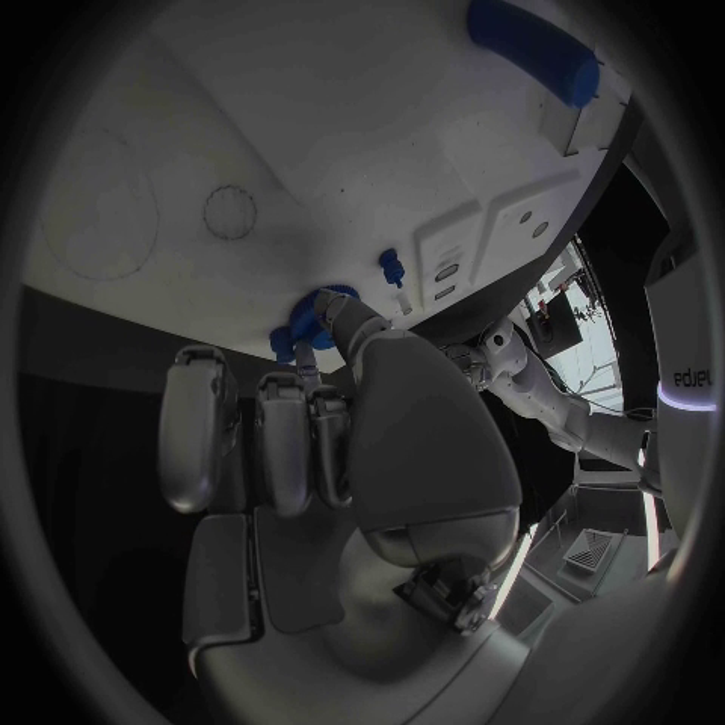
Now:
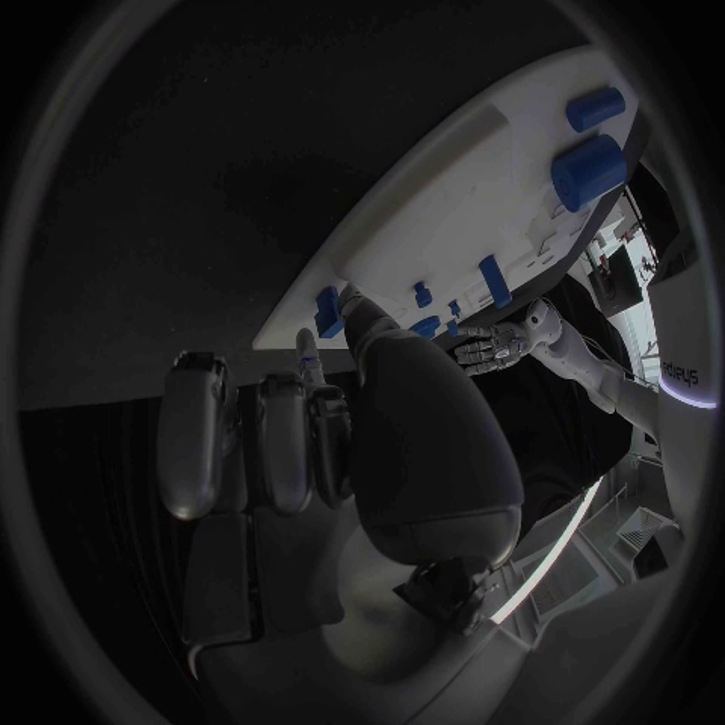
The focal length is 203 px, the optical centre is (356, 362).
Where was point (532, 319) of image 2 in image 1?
[495, 339]
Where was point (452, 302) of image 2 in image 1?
[386, 253]
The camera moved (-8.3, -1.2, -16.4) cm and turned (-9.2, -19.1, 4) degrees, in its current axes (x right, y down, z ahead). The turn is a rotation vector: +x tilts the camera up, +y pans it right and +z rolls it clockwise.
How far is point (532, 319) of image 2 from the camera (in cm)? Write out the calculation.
Same point in image 1: (495, 339)
Lens distortion: too large to triangulate
Estimated depth ≈ 38.7 cm
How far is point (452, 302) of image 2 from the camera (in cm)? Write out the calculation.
Same point in image 1: (386, 253)
Lens distortion: too large to triangulate
Estimated depth ≈ 27.1 cm
